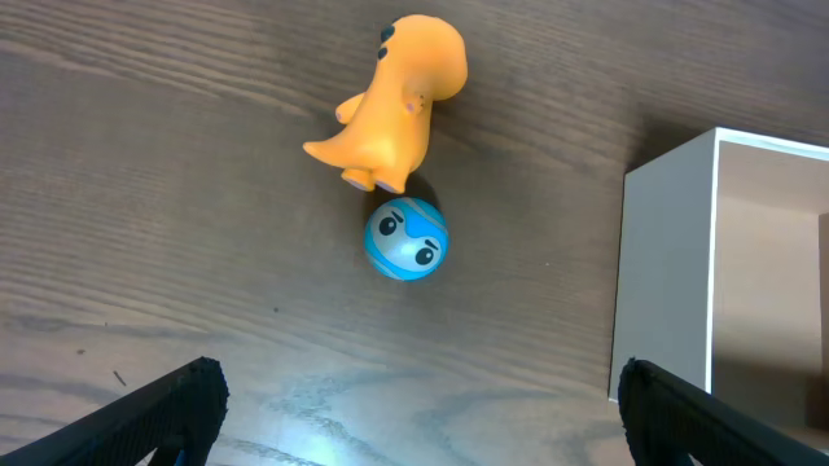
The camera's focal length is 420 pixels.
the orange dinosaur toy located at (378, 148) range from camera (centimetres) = 28.2
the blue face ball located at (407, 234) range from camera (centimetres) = 27.1
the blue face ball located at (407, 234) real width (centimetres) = 5.6
